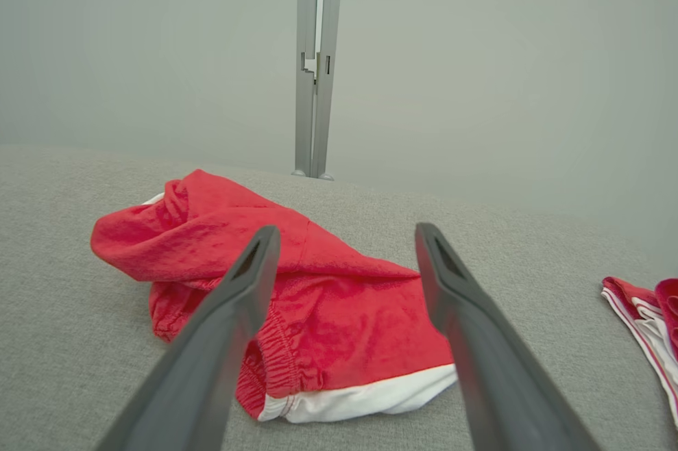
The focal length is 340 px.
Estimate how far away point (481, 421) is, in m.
0.06
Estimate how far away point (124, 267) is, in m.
0.21
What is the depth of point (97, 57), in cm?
76.0
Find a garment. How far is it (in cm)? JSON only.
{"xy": [348, 358], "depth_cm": 21.3}
